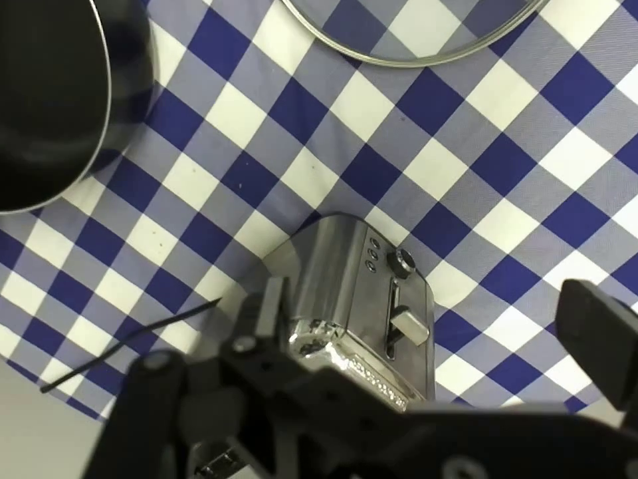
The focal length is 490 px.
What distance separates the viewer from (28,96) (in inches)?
18.36

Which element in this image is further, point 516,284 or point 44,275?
point 44,275

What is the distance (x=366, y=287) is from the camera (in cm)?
38.3

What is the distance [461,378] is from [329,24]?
38.8 centimetres

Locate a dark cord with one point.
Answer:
(122,342)

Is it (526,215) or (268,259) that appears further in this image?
(268,259)

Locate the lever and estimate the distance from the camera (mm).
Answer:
(410, 324), 349 mm

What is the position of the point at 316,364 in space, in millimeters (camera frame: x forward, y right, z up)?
(320, -1, -82)

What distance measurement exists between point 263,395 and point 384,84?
36.8 centimetres

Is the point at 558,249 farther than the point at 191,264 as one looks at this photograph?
No

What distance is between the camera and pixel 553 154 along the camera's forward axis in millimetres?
423

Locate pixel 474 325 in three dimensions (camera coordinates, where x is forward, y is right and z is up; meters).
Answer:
(0.506, 0.163, -0.090)

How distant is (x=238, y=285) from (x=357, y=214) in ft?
0.495

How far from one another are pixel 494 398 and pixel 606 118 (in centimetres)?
31.5

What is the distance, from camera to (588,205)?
436mm

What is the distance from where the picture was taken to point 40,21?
43.7 cm

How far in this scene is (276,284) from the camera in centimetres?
15.0

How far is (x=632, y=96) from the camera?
39.5cm

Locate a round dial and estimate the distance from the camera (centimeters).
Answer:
[402,263], 43.1 centimeters

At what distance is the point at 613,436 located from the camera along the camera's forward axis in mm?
88
